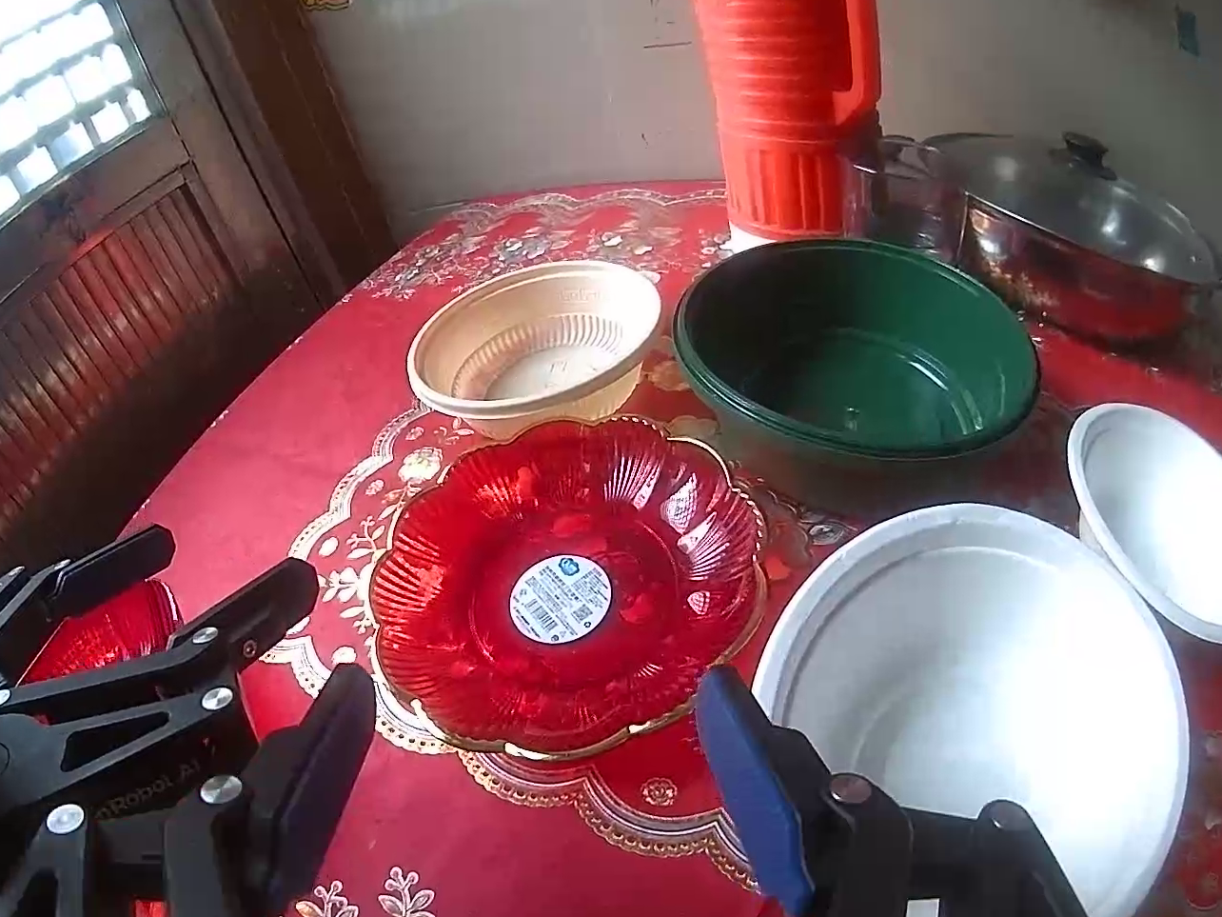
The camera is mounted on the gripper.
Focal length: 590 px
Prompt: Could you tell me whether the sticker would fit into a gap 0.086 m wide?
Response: Yes.

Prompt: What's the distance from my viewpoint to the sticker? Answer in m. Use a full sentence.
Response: The depth at the sticker is 0.25 m.

